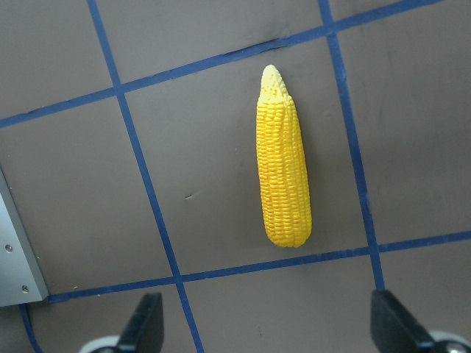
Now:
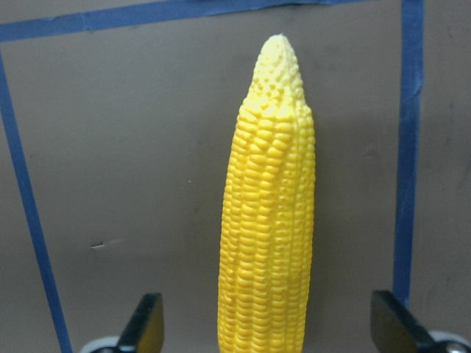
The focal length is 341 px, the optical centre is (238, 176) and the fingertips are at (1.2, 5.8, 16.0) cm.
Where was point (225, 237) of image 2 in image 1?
[260, 167]
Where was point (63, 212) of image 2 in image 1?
[166, 180]
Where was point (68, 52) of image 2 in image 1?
[162, 91]
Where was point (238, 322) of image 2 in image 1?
[274, 209]
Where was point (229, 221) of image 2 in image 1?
[261, 158]
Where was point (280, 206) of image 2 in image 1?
[285, 144]
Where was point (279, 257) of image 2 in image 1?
[289, 170]
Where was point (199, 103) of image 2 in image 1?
[235, 106]
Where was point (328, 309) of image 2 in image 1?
[325, 208]
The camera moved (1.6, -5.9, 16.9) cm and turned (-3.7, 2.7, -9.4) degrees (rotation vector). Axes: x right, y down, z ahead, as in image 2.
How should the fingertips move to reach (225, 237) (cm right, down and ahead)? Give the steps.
Match in image 1: (260, 167)
Lens distortion: small
Corrected for the turn = (260, 167) rotated by (3.7, -2.7, 9.4) degrees = (247, 147)
Parallax in y = 147 - 237 = -90 px
Pixels from centre = 147 - 176 = -29 px
Depth = (focal length * move down - pixels from centre * move ahead) / parallax = (341 * (-5.9) - (-29) * 16.9) / (-90) = (-2011.9 - (-490.1)) / (-90) = -1521.8 / (-90) = 16.9 cm
Right of the camera = (x - centre x) * depth / focal length = (225 - 238) * 16.9 / 341 = -0.6 cm
Down from the camera = (y - centre y) * depth / focal length = (237 - 176) * 16.9 / 341 = 3.0 cm
Offset = (right, down, depth) - fingertips = (-0.6, 3.0, 16.9) - (1.2, 5.8, 16.0) = (-1.8, -2.8, 0.9) cm
Between the fingers? no
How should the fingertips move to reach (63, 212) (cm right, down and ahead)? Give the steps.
Match in image 1: (166, 180)
Lens distortion: small
Corrected for the turn = (166, 180) rotated by (3.7, -2.7, 9.4) degrees = (151, 145)
Parallax in x = 151 - 63 = 88 px
Pixels from centre = 151 - 238 = -87 px
Depth = (focal length * move right - pixels from centre * move ahead) / parallax = (341 * 1.6 - (-87) * 16.9) / 88 = (545.6 - (-1470.3)) / 88 = 2015.9 / 88 = 22.9 cm
Right of the camera = (x - centre x) * depth / focal length = (63 - 238) * 22.9 / 341 = -11.8 cm
Down from the camera = (y - centre y) * depth / focal length = (212 - 176) * 22.9 / 341 = 2.4 cm
Offset = (right, down, depth) - fingertips = (-11.8, 2.4, 22.9) - (1.2, 5.8, 16.0) = (-13.0, -3.4, 6.9) cm
Between the fingers? no
